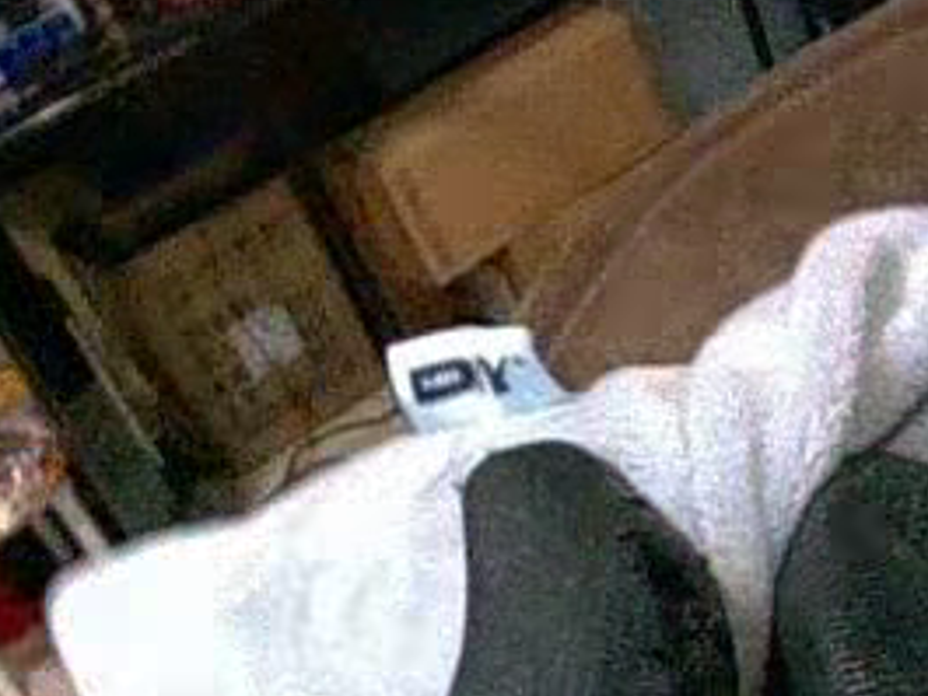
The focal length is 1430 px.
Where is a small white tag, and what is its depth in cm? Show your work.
Position in the image: (460, 375)
Opposite edges: (396, 391), (536, 360)
Size in the image = sqrt((536 - 396)^2 + (391 - 360)^2) = 143 px
Real size: about 1.3 cm
Distance from the camera = focal length * real size / size in the image = 1430 * 1.3 / 143 = 13.0 cm
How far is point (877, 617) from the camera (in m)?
0.07
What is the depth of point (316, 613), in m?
0.11
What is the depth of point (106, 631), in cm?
12.5
